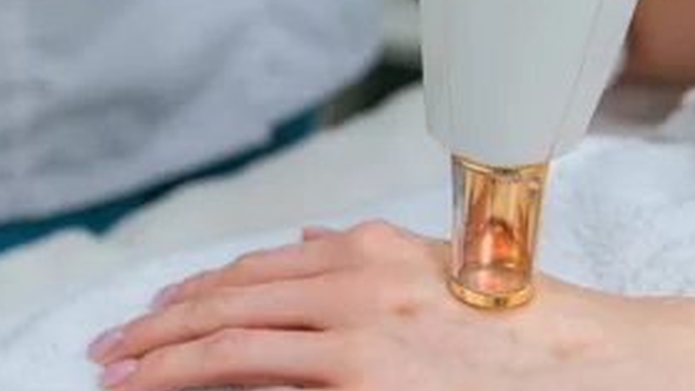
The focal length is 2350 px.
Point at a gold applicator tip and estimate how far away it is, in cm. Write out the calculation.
Location: (494, 232)
Edges: (489, 307), (499, 168)
Size in the image = sqrt((499 - 489)^2 + (307 - 168)^2) = 139 px
True size: about 4.3 cm
Depth = focal length * true size / size in the image = 2350 * 4.3 / 139 = 72.7 cm
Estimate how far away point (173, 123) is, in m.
1.04
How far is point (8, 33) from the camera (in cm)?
97.4
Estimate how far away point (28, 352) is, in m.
0.80
